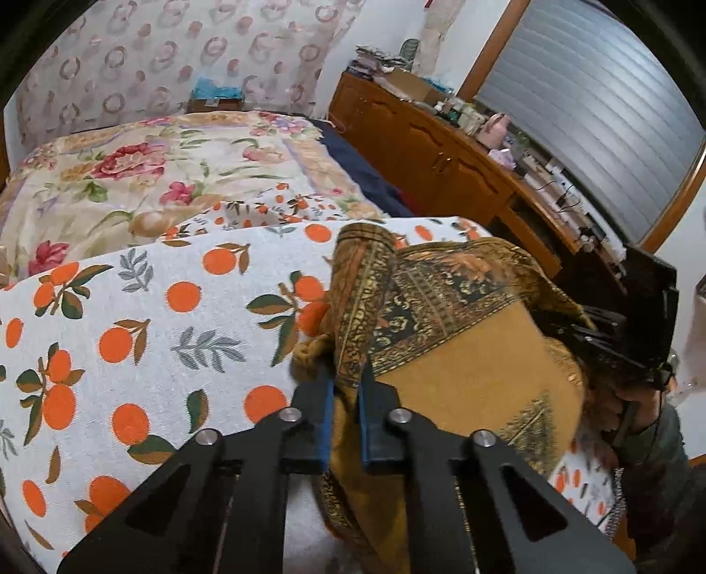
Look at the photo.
The distance separating the wooden sideboard seen at (441, 150) and the orange-print sheet seen at (146, 318) is roughly 136 cm.
distance from the floral quilt seen at (146, 177) to the spot at pixel (387, 507) is roughly 78 cm
From the lens, the floral quilt seen at (146, 177) is about 51 cm away.
When the wooden sideboard seen at (441, 150) and the spot at pixel (450, 450) are compared by distance to the camera, the closer is the spot at pixel (450, 450).
Seen from the camera, the spot at pixel (537, 203) lies at a depth of 89 cm.
